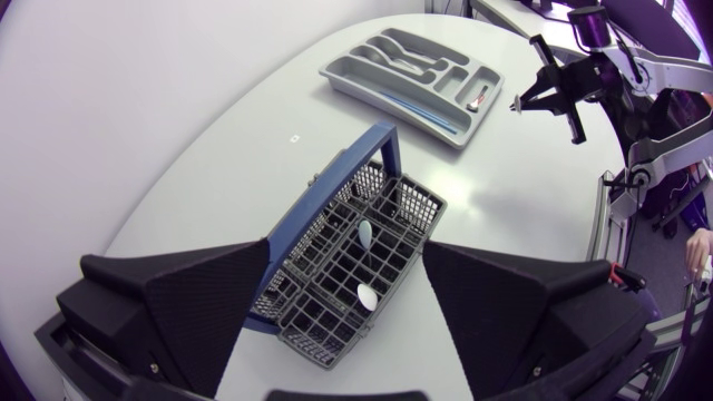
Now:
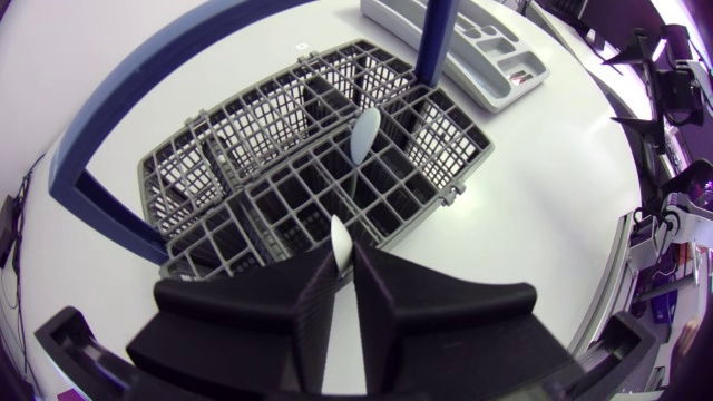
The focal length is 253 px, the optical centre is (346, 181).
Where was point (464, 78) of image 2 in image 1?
[429, 129]
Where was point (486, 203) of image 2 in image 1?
[469, 225]
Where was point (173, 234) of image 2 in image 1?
[278, 316]
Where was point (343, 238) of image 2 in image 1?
[367, 293]
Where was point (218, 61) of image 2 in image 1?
[232, 169]
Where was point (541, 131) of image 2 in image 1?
[507, 141]
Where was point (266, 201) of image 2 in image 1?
[325, 282]
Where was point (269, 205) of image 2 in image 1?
[327, 284]
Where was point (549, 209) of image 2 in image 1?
[526, 208]
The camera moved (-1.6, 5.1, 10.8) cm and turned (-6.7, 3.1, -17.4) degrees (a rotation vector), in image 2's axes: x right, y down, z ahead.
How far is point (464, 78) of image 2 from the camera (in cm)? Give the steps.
In image 1: (429, 129)
Lens distortion: too large to triangulate
Depth ~ 31.4 cm
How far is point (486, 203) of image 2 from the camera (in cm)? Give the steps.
In image 1: (469, 225)
Lens distortion: too large to triangulate
Depth ~ 26.6 cm
